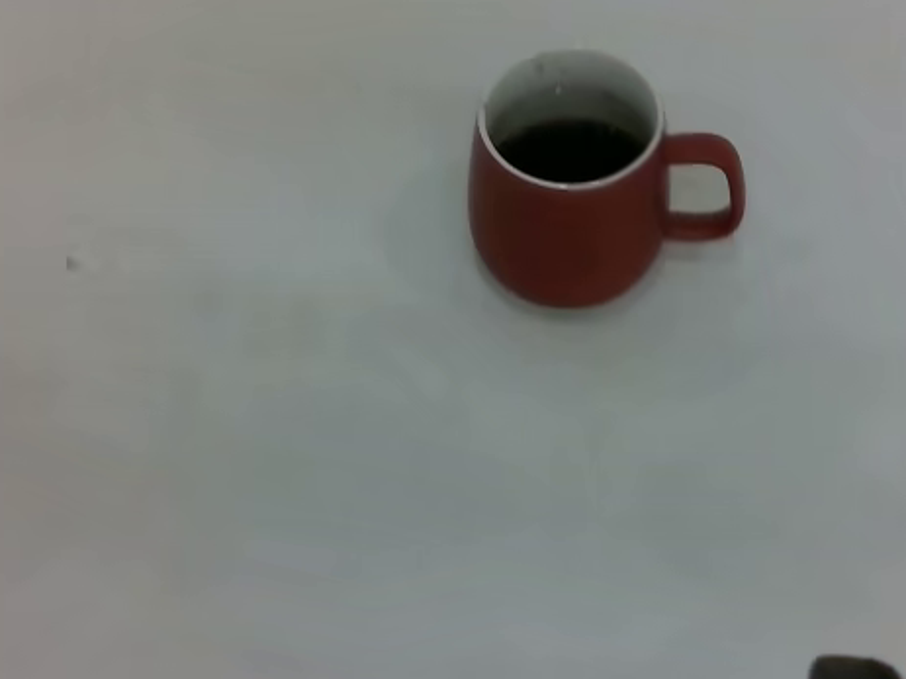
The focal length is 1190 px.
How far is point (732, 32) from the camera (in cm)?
66.7
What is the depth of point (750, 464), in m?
0.536
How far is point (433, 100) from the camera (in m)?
0.642
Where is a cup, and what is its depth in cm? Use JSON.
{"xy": [562, 226], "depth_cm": 51.4}
